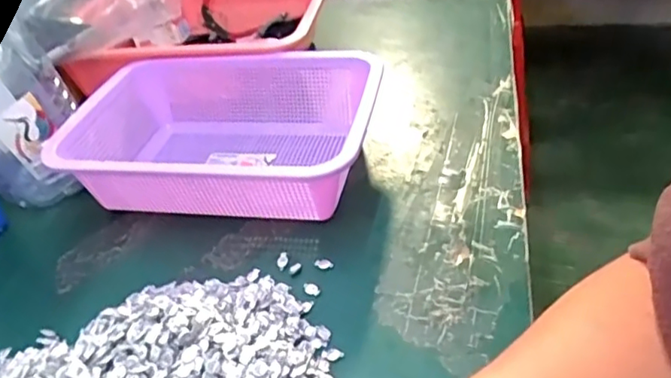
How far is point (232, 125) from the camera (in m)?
0.489
